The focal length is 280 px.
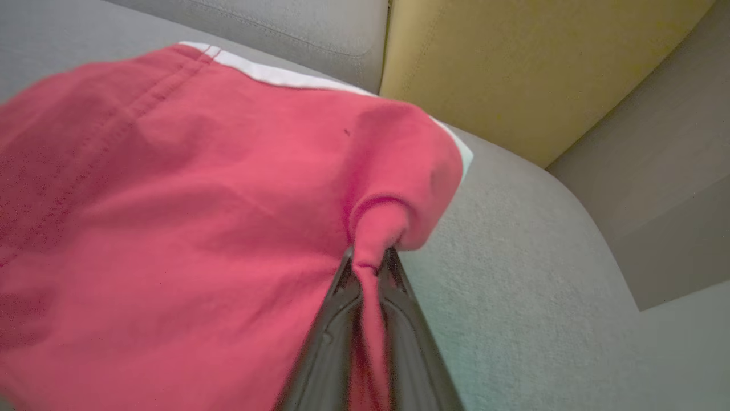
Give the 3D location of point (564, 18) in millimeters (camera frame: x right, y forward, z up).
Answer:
(216, 301, 205)

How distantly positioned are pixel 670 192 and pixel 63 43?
0.58 meters

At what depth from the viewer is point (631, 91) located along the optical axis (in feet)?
1.14

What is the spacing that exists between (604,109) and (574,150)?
64 millimetres

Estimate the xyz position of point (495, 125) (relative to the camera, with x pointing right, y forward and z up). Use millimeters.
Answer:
(186, 407, 115)

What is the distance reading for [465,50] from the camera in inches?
13.41

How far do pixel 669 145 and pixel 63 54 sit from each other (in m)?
0.57

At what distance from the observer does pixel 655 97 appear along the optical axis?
12.44 inches

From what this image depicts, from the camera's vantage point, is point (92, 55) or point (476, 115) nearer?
point (92, 55)

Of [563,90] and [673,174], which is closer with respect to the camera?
[673,174]

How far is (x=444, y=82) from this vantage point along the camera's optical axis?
0.37 m

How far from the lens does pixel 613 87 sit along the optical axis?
34.8cm

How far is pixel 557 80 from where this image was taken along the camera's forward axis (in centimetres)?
35.1

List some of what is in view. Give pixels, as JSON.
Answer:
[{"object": "garment", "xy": [170, 200]}]

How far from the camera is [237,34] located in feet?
1.30

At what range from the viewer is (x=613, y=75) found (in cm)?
33.8

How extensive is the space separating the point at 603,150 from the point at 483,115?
160 millimetres
